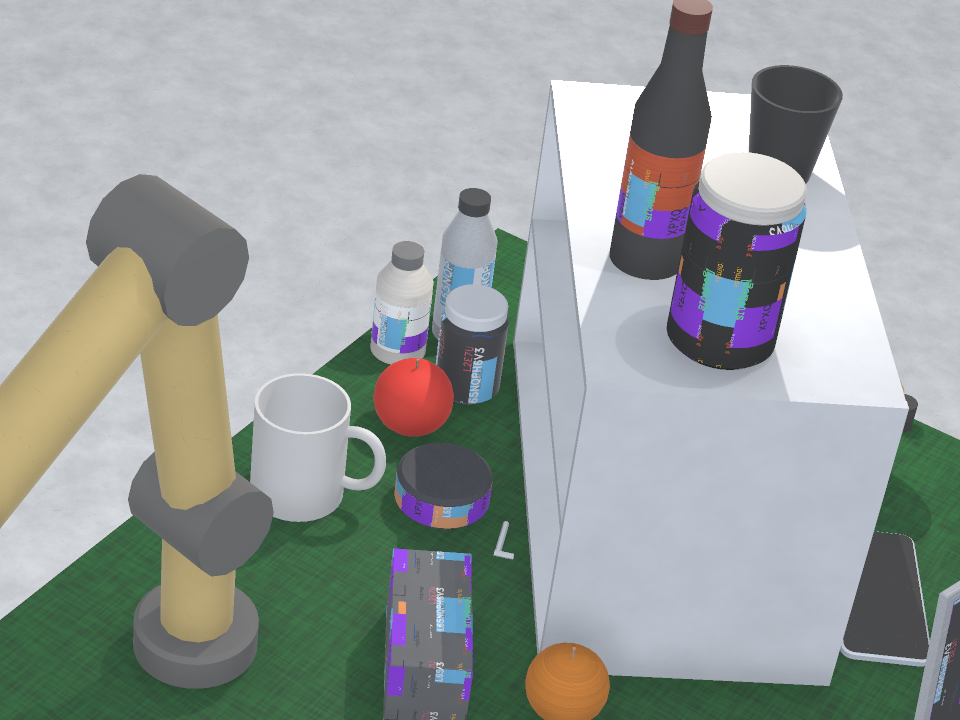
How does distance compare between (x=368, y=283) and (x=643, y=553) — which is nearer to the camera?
(x=643, y=553)

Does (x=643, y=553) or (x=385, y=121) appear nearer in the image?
(x=643, y=553)

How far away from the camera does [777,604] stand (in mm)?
1803

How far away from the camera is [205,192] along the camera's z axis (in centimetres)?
400.1

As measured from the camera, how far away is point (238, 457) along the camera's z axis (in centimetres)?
201.3

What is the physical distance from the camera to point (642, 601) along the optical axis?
1796 mm

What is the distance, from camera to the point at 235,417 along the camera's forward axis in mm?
3515

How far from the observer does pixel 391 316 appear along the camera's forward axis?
6.923 feet

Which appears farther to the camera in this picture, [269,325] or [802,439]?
[269,325]

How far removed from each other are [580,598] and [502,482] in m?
0.25

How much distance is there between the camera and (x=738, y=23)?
4708 millimetres

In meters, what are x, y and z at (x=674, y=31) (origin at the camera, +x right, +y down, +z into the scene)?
(0.145, -0.245, 1.667)

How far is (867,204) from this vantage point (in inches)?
165.43

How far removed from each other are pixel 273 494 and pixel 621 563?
1.117ft

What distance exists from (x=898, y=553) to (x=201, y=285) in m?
0.77

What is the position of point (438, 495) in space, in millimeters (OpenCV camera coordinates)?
(-36, 118, 1948)

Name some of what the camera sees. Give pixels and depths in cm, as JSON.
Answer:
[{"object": "jar", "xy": [473, 342], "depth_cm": 205.6}, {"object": "bottle", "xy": [402, 305], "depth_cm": 210.0}]

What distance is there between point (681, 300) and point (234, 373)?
1999 mm
